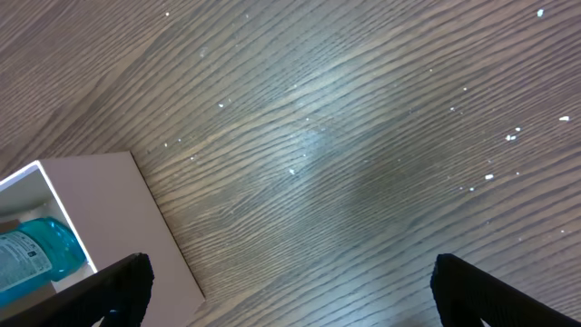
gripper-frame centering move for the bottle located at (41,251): 26.5 cm to the left, 14.5 cm down
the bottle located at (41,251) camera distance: 31.2 cm
